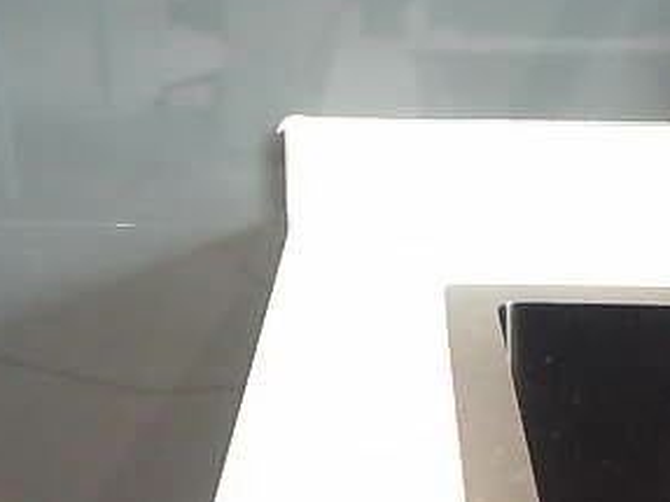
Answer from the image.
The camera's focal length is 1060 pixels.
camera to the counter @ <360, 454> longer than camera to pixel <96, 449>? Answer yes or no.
no
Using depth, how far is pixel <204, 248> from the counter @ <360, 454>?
around 32.3 cm
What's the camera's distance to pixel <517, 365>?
around 50.4 cm
